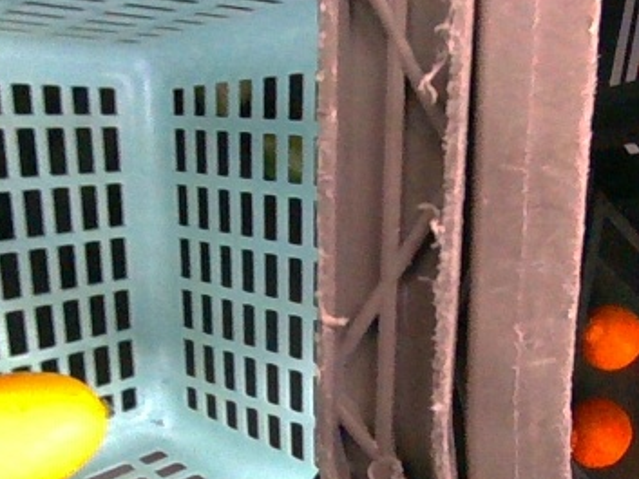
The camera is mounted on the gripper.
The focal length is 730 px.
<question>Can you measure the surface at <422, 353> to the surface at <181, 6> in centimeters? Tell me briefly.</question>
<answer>23.1 cm or so.</answer>
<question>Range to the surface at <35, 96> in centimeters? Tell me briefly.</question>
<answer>Roughly 34.4 cm.</answer>
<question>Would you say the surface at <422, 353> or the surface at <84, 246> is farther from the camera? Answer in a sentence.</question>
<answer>The surface at <84, 246> is the farther one.</answer>
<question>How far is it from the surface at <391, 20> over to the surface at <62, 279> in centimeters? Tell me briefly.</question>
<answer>~31.0 cm</answer>
